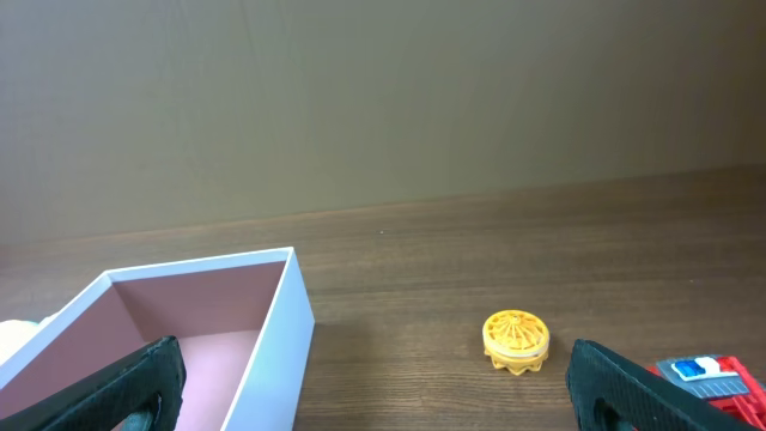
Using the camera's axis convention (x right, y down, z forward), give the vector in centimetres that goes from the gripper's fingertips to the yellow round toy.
(10.8, 6.6, 20.9)
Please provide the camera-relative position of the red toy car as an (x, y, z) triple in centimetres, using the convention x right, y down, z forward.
(17.5, 8.5, 20.8)
